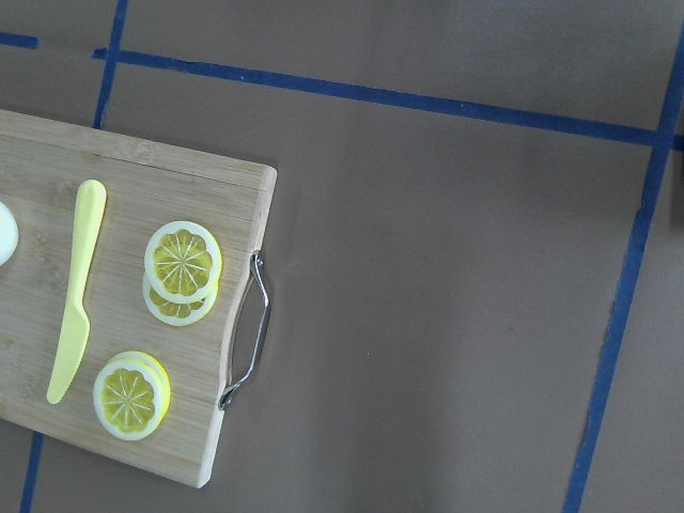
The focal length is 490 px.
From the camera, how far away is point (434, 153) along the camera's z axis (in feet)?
1.120

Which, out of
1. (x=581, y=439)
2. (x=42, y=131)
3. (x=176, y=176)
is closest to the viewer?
(x=581, y=439)

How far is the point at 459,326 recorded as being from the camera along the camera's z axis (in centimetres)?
33.9

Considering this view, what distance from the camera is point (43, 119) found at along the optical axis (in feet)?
1.273

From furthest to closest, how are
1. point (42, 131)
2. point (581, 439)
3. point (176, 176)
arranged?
point (42, 131), point (176, 176), point (581, 439)

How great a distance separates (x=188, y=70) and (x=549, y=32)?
0.852 ft

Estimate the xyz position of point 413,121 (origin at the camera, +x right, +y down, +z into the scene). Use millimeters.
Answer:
(48, -93, 344)

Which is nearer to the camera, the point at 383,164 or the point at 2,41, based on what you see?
the point at 383,164

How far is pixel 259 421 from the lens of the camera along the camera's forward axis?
1.204 feet

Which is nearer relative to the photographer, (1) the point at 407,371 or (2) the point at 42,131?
(1) the point at 407,371

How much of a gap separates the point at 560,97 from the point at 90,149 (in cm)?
34.2

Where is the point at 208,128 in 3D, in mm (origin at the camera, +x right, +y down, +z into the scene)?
(-102, -95, 374)

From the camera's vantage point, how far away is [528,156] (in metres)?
0.330

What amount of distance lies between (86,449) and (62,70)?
30.2cm

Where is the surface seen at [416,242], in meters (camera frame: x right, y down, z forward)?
(0.051, -0.009, 0.344)

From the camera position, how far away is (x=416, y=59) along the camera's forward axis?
1.127 ft

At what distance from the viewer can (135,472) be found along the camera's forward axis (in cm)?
38.6

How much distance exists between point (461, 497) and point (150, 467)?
0.227 m

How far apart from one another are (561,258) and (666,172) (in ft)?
0.273

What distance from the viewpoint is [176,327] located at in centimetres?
36.2

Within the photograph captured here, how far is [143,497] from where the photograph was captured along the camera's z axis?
38.5 cm

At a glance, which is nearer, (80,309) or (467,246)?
(467,246)

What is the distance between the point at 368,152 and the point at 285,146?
0.061 meters
